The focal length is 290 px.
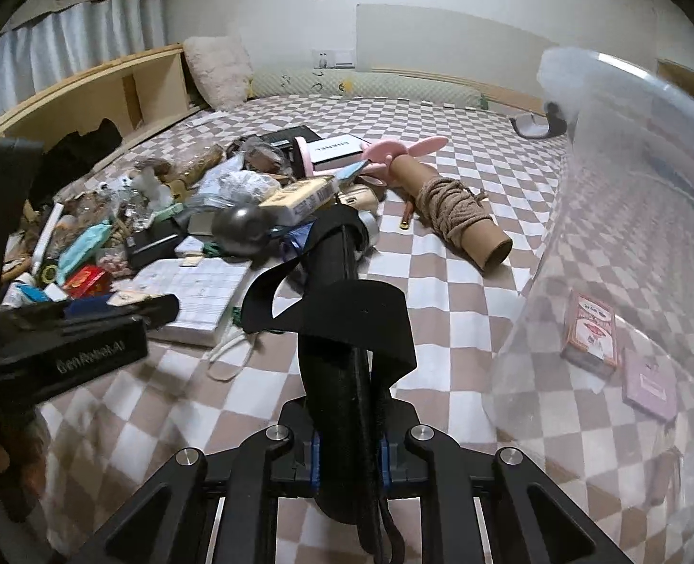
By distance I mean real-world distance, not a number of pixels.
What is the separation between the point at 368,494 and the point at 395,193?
0.383m

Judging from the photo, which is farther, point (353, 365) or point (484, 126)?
point (484, 126)

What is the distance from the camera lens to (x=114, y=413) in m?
0.166

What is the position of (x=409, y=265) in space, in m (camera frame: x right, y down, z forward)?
(0.063, -0.017, 0.290)

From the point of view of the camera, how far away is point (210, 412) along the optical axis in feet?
0.588

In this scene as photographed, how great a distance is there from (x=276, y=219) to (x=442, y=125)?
63.3 centimetres

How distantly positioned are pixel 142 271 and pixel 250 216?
15.2cm

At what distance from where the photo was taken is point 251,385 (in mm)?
197

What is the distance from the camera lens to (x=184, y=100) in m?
0.798

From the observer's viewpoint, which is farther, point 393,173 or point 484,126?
point 484,126

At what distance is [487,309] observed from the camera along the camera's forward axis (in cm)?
24.6

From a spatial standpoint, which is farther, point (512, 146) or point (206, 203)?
point (512, 146)

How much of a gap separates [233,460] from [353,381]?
46 millimetres

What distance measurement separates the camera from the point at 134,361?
0.098 m

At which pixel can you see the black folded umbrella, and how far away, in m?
(346, 374), 0.090 m

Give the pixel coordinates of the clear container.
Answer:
(632, 241)

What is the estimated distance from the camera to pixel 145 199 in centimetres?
33.7

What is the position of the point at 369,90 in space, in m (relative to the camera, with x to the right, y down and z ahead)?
(0.080, -0.691, 0.900)

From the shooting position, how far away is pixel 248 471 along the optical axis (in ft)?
0.195
